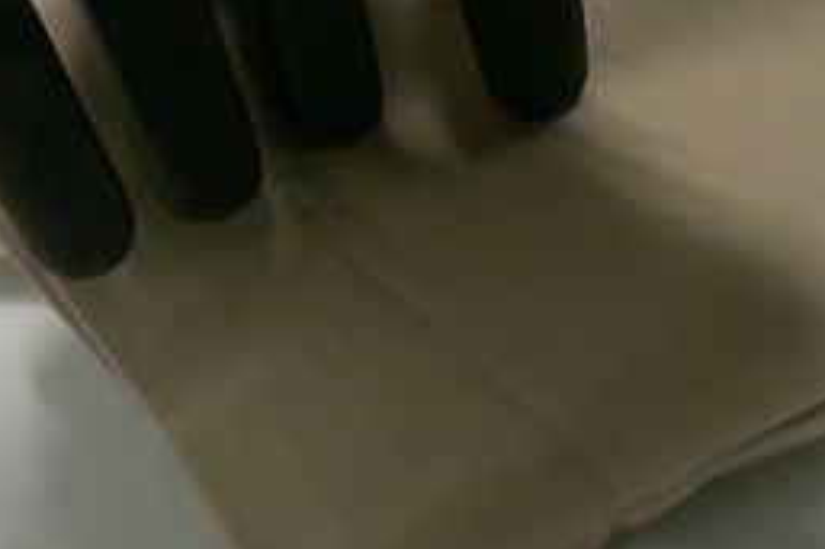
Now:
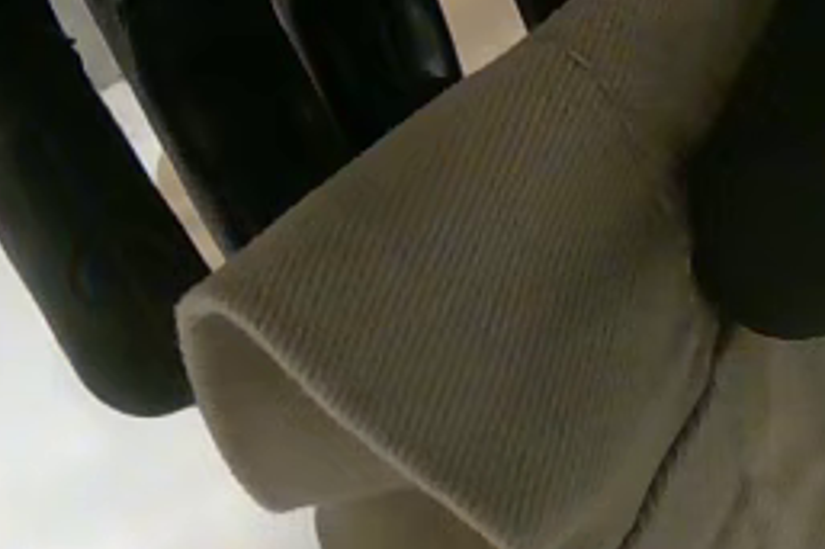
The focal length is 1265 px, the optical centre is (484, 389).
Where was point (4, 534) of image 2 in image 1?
out of view
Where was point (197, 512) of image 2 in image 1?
out of view
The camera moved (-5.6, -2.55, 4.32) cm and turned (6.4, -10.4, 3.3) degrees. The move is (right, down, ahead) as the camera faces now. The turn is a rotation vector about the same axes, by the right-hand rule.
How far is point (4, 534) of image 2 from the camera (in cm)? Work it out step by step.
In image 1: out of view, so can't triangulate
Depth by eye ≈ 29.0 cm
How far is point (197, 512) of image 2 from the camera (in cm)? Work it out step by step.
In image 1: out of view, so can't triangulate
Depth by eye ≈ 25.9 cm
